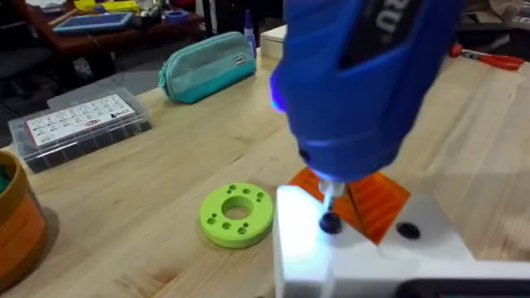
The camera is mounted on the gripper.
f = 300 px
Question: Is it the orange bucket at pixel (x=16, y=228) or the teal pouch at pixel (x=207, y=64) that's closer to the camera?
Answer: the orange bucket

